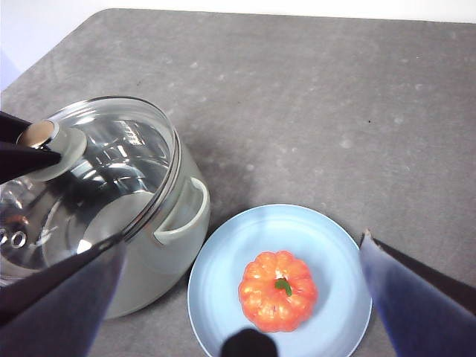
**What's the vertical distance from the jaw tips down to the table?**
about 26.5 cm

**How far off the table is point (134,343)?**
about 0.0 cm

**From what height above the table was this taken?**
about 38.5 cm

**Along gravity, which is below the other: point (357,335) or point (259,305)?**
point (357,335)

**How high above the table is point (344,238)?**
about 2.1 cm

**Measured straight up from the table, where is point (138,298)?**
about 4.5 cm

